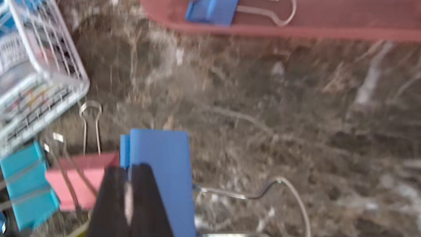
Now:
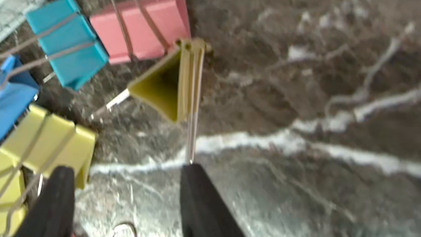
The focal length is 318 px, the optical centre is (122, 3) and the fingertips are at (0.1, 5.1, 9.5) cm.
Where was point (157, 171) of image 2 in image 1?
out of view
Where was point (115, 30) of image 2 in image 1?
[62, 185]
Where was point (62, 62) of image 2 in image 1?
[21, 207]
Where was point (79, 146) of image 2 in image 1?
out of view
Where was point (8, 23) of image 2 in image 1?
out of view
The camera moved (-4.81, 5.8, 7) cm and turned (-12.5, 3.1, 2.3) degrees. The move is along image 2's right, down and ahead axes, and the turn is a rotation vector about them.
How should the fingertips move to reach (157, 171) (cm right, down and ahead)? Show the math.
In image 1: out of view, so can't triangulate
Depth by eye ≈ 18.1 cm
Right of the camera ≈ 2.0 cm
Down from the camera ≈ 8.9 cm
Offset = (right, down, depth) - fingertips = (2.0, 8.9, 18.1) - (0.1, 5.1, 9.5) = (1.9, 3.8, 8.6) cm
Would closing now pinch that exact spot? no
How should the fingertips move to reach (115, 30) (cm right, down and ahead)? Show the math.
In image 1: (62, 185)
Lens distortion: small, but non-square pixels can throw off triangulation
Depth by eye ≈ 18.0 cm
Right of the camera = (x - centre x) * depth / focal length = (115 - 122) * 18.0 / 318 = -0.4 cm
Down from the camera = (y - centre y) * depth / focal length = (30 - 3) * 18.0 / 318 = 1.5 cm
Offset = (right, down, depth) - fingertips = (-0.4, 1.5, 18.0) - (0.1, 5.1, 9.5) = (-0.5, -3.6, 8.5) cm
Would closing now pinch that exact spot? no
